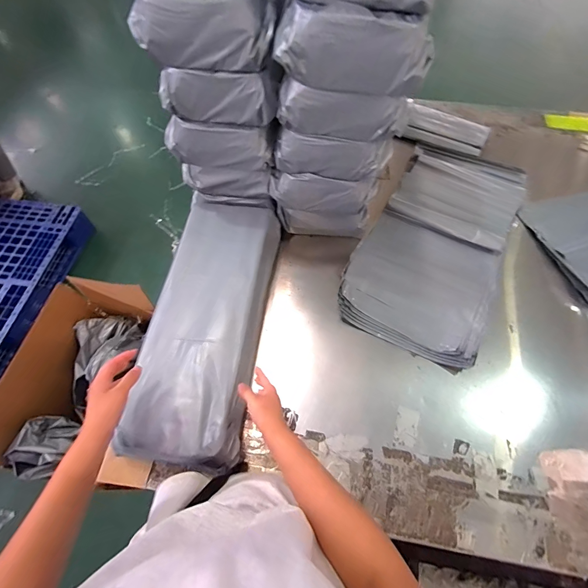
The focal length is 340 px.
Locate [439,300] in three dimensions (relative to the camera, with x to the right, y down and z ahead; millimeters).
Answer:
(377, 16, 873)

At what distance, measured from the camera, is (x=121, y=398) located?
50.2cm

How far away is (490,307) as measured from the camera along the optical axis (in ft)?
2.80

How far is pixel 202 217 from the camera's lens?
0.86m

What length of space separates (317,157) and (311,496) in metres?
0.64

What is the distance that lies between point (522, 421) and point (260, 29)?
3.085ft

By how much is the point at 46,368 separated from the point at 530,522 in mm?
1066

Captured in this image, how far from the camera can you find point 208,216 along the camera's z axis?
865mm

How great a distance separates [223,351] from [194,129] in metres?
0.48

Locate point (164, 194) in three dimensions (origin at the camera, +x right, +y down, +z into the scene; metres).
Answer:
(-0.810, -0.625, 2.112)

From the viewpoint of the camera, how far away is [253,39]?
57.7cm

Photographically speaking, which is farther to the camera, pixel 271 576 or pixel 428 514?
pixel 428 514

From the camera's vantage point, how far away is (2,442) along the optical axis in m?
0.70

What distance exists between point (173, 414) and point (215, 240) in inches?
15.98

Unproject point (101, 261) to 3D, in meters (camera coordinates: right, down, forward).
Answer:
(-1.085, -0.183, 1.898)

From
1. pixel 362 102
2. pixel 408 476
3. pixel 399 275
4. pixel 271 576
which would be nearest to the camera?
pixel 271 576

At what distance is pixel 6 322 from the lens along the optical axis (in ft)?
5.07

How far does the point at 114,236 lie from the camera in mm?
1960

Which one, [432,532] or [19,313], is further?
[19,313]

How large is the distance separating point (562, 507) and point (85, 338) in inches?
43.44

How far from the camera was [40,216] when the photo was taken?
6.132 feet

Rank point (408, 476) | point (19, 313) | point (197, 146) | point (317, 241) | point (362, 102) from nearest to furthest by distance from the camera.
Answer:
point (362, 102), point (408, 476), point (197, 146), point (317, 241), point (19, 313)
